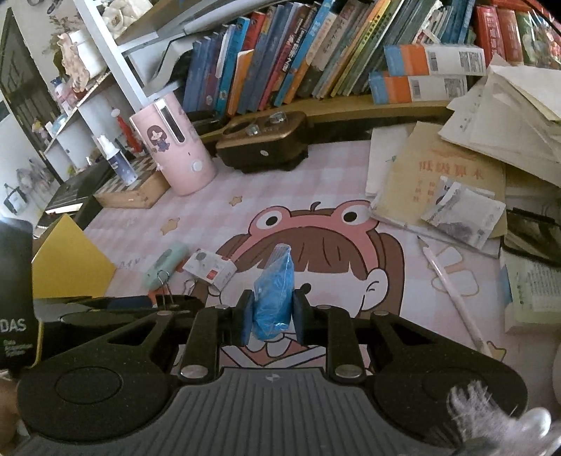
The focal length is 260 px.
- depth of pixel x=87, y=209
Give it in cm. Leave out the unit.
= 58.1
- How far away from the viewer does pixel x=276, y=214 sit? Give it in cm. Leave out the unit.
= 29.7
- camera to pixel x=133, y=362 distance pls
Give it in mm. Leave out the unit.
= 54
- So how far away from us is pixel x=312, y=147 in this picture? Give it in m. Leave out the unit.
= 0.378
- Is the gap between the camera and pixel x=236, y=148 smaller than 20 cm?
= no
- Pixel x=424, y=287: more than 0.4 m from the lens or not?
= no
